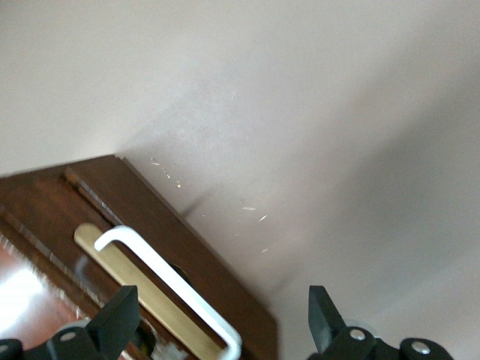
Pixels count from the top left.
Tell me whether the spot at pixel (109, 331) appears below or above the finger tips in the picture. below
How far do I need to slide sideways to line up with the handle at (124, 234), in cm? left 9.2
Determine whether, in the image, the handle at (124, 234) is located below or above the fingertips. above
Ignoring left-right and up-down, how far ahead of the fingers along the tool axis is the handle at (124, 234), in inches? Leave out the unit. 3.4
